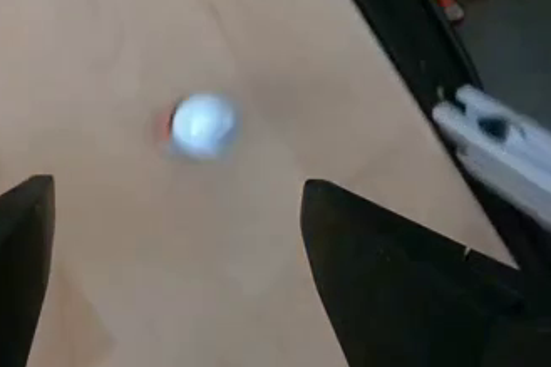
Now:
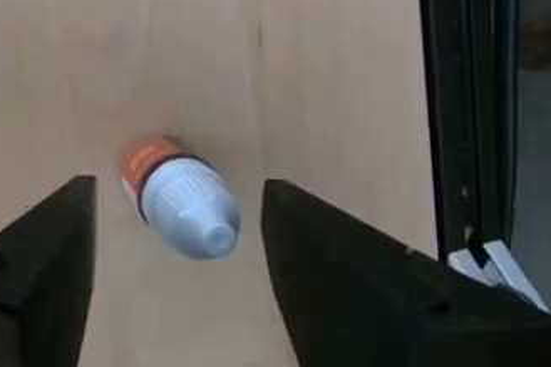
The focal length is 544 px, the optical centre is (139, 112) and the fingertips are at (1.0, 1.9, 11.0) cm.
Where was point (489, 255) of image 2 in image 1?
[465, 100]
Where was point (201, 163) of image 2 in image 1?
[202, 94]
